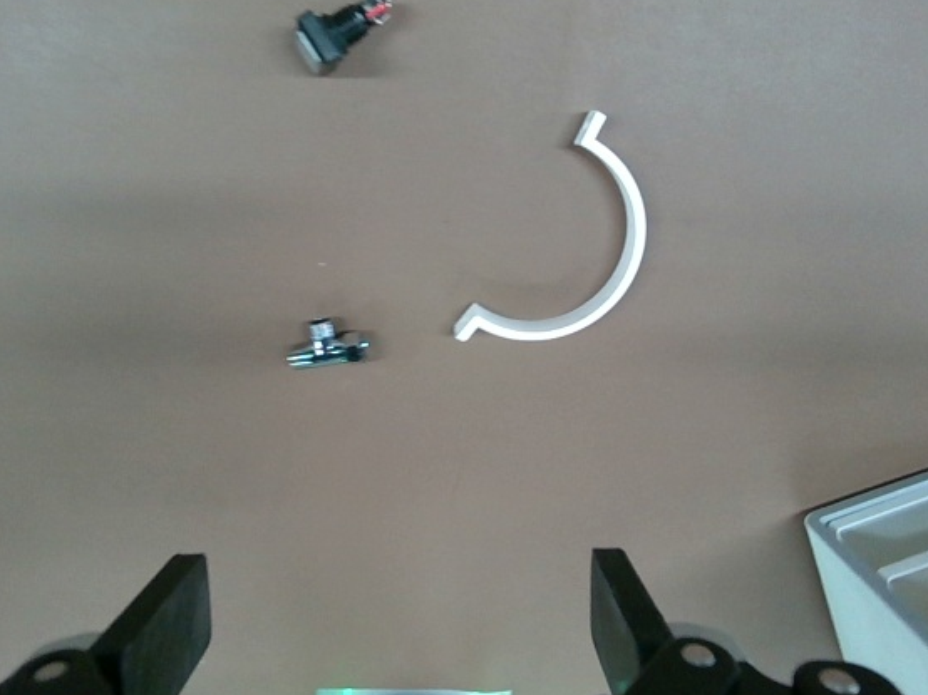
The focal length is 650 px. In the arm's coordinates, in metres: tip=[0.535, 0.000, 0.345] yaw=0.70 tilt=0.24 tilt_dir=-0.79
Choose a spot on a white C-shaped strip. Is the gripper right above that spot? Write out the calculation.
White C-shaped strip: at (618, 282)
Going straight down, the gripper lands at: (420, 252)
Gap right in the image ≈ 0.150 m
Gap up in the image ≈ -0.023 m
Image right, in the arm's axes = (cos(yaw), sin(yaw)) = (cos(0.70), sin(0.70)) = (0.765, 0.644)
Image up, in the arm's axes = (-sin(yaw), cos(yaw)) = (-0.644, 0.765)
Move = gap right · image right + gap up · image up = 0.150 · (0.765, 0.644) + (-0.023) · (-0.644, 0.765) = (0.130, 0.079) m
Target = tip + move = (0.535, 0.000) + (0.130, 0.079) = (0.665, 0.079) m
Length of the move = √(0.130² + 0.079²) = 0.152 m
Lined up (within 0.02 m)? 0.152 ≥ 0.02, so no
